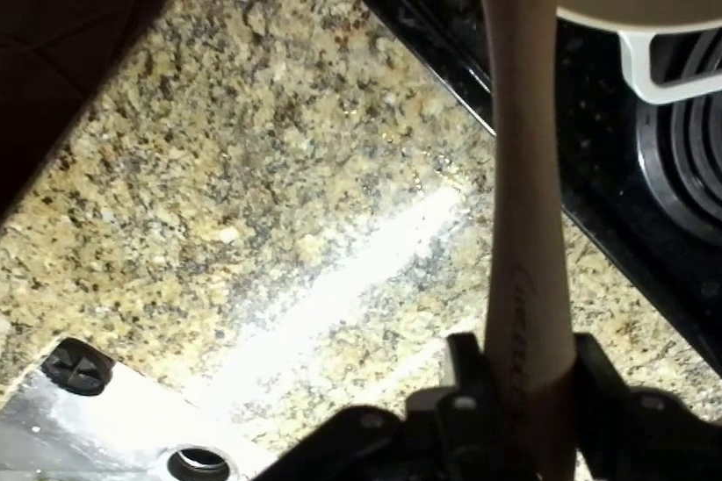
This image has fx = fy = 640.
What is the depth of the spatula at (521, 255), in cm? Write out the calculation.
Real size: about 1.8 cm
Edges: (492, 256), (566, 255)
Size in pixels = sqrt((566 - 492)^2 + (256 - 255)^2) = 74 px
Distance from the camera = focal length * real size / size in pixels = 640 * 1.8 / 74 = 15.6 cm
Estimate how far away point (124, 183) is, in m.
0.488
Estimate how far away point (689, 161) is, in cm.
42.3
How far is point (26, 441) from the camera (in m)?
0.877
